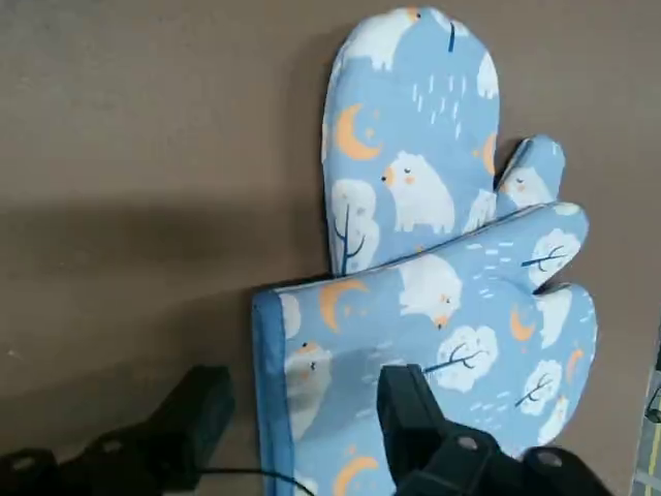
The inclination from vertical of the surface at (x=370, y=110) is 88 deg.
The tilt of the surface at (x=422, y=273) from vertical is 61 deg.
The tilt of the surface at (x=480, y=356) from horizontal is 3 deg.
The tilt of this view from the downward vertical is 28 deg.
